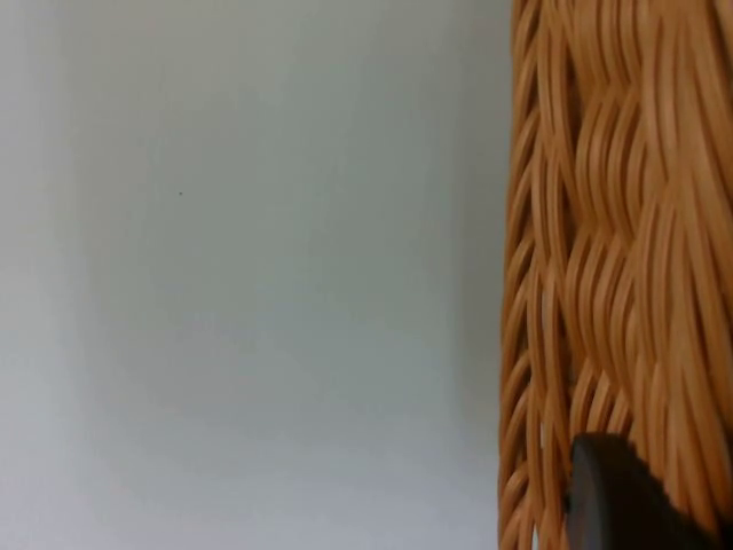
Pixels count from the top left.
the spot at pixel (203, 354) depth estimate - 279 mm
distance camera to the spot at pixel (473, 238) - 324 mm
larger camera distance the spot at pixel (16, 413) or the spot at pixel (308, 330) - the spot at pixel (308, 330)
